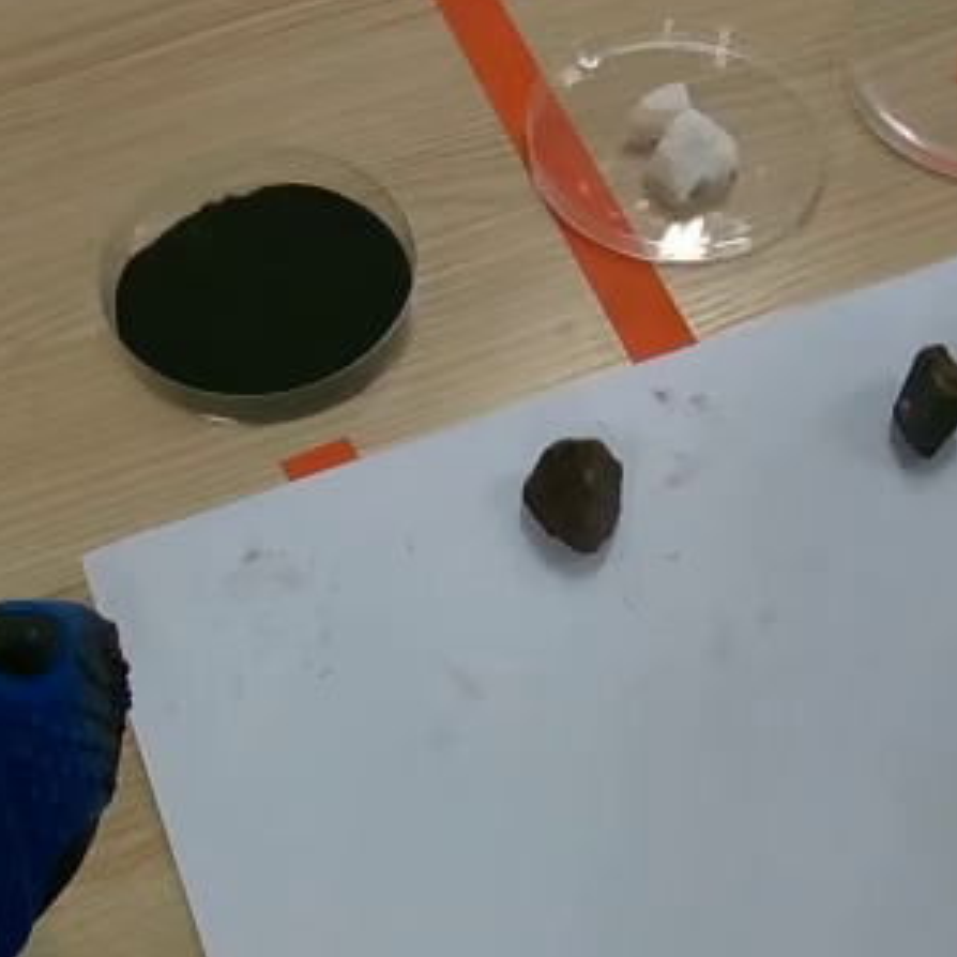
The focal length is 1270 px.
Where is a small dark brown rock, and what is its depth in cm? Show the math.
Location: (576, 480)
Edges: (553, 539), (601, 444)
Span in the image = √((601 − 553)² + (539 − 444)²) = 106 px
True span ≈ 2.7 cm
Depth = focal length × true span / span in the image = 1270 × 2.7 / 106 = 32.3 cm
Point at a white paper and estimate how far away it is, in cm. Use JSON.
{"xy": [656, 881], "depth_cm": 29.7}
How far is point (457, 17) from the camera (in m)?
0.41
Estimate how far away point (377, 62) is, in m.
0.40
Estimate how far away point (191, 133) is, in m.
0.39
